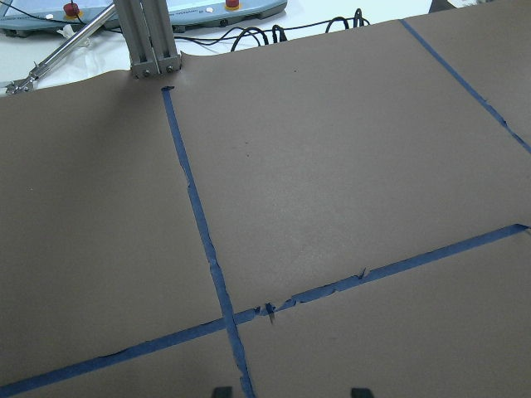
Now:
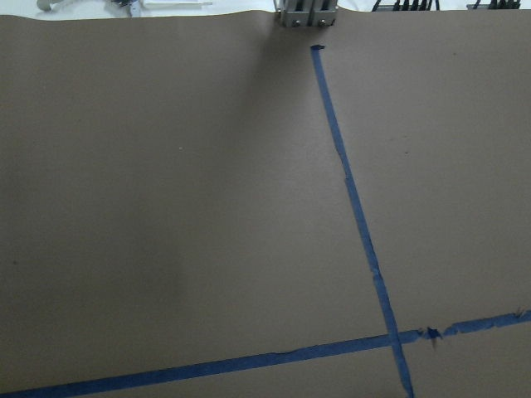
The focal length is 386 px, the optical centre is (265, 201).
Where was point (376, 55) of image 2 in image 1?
[221, 85]
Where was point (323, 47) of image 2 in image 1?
[172, 87]
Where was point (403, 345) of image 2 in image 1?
[239, 325]
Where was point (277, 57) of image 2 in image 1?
[130, 103]
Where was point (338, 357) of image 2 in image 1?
[169, 349]
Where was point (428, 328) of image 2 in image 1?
[266, 305]
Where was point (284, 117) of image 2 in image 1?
[133, 147]
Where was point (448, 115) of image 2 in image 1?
[288, 118]
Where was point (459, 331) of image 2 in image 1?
[298, 301]
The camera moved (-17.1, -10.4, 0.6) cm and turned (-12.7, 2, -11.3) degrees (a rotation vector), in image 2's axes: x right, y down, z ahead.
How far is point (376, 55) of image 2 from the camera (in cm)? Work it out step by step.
Match in image 1: (221, 85)
Lens distortion: small
Corrected for the turn = (221, 85) rotated by (12.7, -2, 11.3) degrees = (237, -26)
Disparity in x = 237 - 376 = -139 px
Pixels from centre = 237 - 265 = -28 px
Depth = (focal length * move right - pixels from centre * move ahead) / disparity = (386 * (-17.1) - (-28) * 0.6) / (-139) = (-6600.6 - (-16.8)) / (-139) = -6583.8 / (-139) = 47.4 cm
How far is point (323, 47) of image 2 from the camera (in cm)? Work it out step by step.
Match in image 1: (172, 87)
Lens distortion: small
Corrected for the turn = (172, 87) rotated by (12.7, -2, 11.3) degrees = (183, -35)
Disparity in x = 183 - 323 = -140 px
Pixels from centre = 183 - 265 = -82 px
Depth = (focal length * move right - pixels from centre * move ahead) / disparity = (386 * (-17.1) - (-82) * 0.6) / (-140) = (-6600.6 - (-49.2)) / (-140) = -6551.4 / (-140) = 46.8 cm
